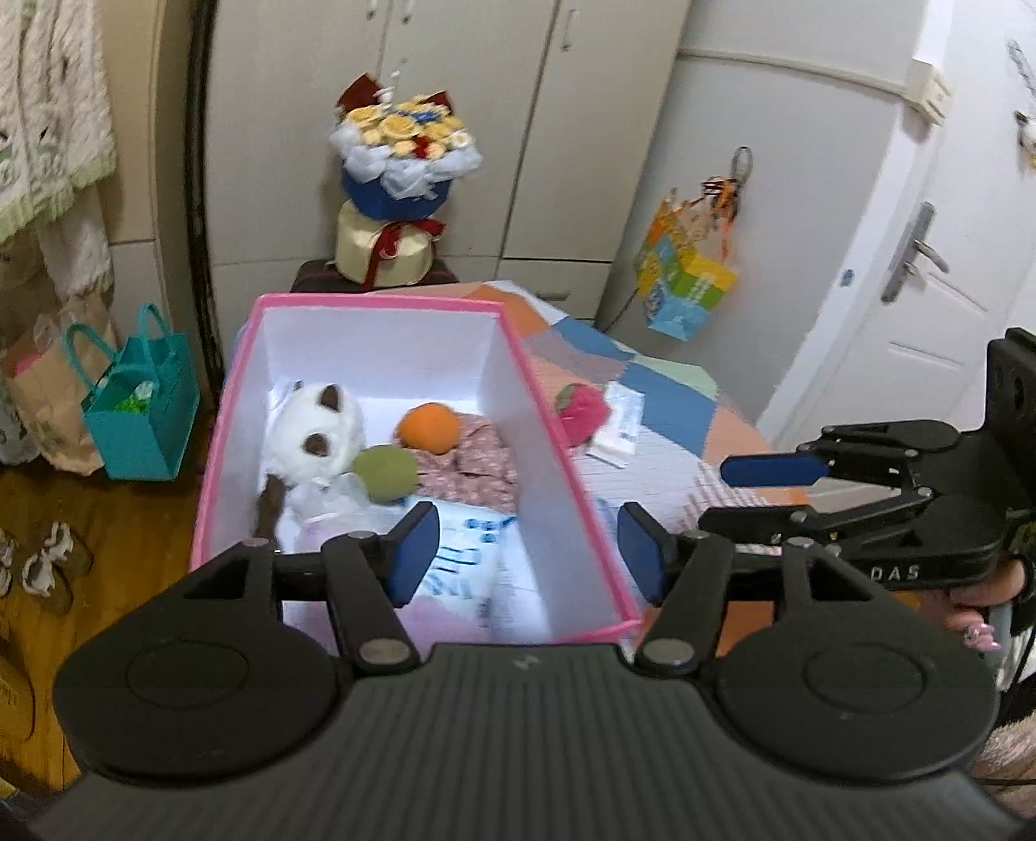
[request] Relative to the white plush animal seen at (318, 434), where is the pink box seen at (564, 466) along the camera's left/right, up/down and forward/back axes? (in centimeters)
[reply] right by 16.1 cm, down by 1.6 cm and back by 2.1 cm
[request] In image coordinates, must the white plush animal move up or down to reach the printed white pack?
[reply] down
[request] Across the image, toward the pink box seen at (564, 466), which way does the green ball seen at (387, 471) need to go? Left or right?
[reply] right
[request] Against the pink box seen at (564, 466), is the small white packet nearer to or farther from the camera? Reply closer or farther.
[reply] farther
[request] Answer farther or closer: relative to the camera, which way must the pink box seen at (564, 466) move to reach the pink strawberry plush?
[reply] farther
[request] With respect to the image's vertical axis, is the orange ball seen at (428, 429) displaced down or up from the printed white pack?
[reply] up
